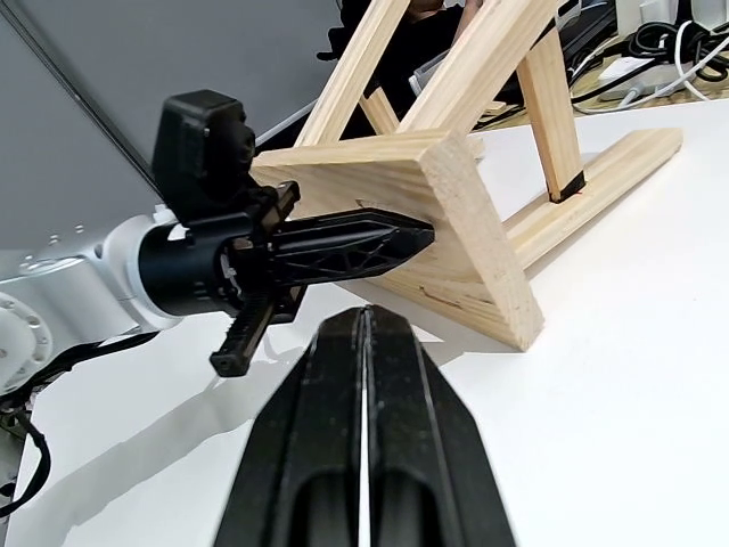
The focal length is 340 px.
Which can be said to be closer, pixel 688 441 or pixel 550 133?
pixel 688 441

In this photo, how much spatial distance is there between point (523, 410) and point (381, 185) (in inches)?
5.57

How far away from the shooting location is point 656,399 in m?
0.161

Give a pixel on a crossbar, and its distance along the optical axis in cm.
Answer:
(553, 125), 23.6 cm

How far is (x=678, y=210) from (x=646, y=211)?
0.058ft

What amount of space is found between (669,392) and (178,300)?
23.7 cm

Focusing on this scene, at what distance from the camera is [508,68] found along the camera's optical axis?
0.567 feet

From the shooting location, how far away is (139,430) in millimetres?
336

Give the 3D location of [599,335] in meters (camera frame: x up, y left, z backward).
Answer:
(-0.024, -0.133, -0.196)

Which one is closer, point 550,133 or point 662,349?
point 662,349

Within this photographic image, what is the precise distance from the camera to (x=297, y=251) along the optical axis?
6.39 inches

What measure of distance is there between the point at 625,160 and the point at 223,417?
0.388 metres

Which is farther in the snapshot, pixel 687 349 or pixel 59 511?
pixel 59 511

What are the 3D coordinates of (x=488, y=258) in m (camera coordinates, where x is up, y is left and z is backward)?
(0.018, -0.064, -0.179)

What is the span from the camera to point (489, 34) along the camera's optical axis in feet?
0.560

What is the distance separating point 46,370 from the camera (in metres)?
0.194

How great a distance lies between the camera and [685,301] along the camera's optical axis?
188 millimetres

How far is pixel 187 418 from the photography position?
315 millimetres
